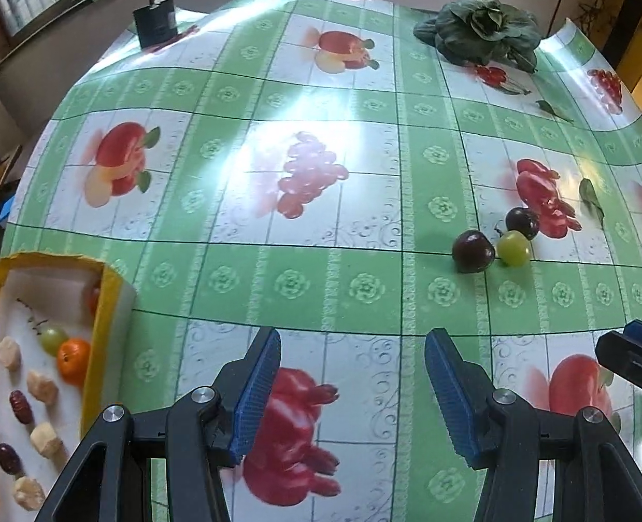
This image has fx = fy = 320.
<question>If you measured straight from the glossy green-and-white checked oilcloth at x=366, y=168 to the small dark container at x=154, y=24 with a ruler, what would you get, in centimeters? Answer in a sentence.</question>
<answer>The glossy green-and-white checked oilcloth at x=366, y=168 and the small dark container at x=154, y=24 sit about 35.0 centimeters from each other.</answer>
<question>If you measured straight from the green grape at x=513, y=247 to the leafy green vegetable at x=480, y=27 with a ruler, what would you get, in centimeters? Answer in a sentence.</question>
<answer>The green grape at x=513, y=247 and the leafy green vegetable at x=480, y=27 sit about 31.0 centimeters from each other.</answer>
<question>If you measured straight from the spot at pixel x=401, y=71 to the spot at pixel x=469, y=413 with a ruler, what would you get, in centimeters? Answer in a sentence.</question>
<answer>The spot at pixel x=401, y=71 and the spot at pixel x=469, y=413 sit about 36.6 centimeters from each other.</answer>
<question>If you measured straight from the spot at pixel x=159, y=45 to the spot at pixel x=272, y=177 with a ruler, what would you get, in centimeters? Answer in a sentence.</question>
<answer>The spot at pixel x=159, y=45 and the spot at pixel x=272, y=177 sit about 26.7 centimeters from each other.</answer>
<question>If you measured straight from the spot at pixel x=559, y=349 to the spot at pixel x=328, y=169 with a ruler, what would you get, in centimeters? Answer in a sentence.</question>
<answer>The spot at pixel x=559, y=349 and the spot at pixel x=328, y=169 sit about 22.6 centimeters from each other.</answer>
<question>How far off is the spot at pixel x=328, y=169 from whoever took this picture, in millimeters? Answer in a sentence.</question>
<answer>The spot at pixel x=328, y=169 lies at roughly 252 millimeters from the camera.</answer>
